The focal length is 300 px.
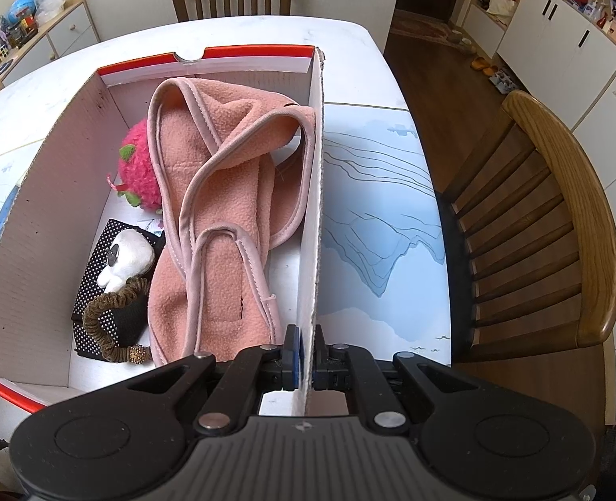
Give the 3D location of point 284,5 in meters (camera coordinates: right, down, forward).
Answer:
(-0.079, -0.840, 0.759)

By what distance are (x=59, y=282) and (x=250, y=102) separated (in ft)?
0.68

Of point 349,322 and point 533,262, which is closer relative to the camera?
point 349,322

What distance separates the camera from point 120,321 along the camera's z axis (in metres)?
0.19

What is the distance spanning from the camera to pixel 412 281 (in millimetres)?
233

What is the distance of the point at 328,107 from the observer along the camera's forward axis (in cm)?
30.7

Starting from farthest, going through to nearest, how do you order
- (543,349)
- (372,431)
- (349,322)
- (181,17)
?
(181,17) → (543,349) → (349,322) → (372,431)

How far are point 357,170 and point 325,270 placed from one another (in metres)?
0.11

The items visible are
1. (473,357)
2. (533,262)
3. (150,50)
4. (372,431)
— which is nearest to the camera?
(372,431)

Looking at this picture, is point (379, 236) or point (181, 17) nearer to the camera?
point (379, 236)

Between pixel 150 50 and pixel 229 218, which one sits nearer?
pixel 229 218

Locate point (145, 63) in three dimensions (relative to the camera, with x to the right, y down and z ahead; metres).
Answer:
(-0.138, -0.160, 0.187)

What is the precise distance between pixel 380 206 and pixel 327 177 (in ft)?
0.18

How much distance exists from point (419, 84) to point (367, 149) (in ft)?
5.22

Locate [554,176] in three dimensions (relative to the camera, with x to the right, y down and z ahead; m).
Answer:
(0.396, -0.122, 0.343)

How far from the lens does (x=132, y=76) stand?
197 millimetres

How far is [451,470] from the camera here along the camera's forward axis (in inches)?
1.44

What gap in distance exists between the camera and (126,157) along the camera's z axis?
0.18 metres

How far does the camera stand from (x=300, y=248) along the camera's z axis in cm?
22.9

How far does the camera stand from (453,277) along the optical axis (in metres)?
0.58

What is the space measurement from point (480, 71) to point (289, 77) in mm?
2354

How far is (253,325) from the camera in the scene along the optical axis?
17.4 centimetres

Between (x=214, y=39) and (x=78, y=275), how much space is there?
39.8cm
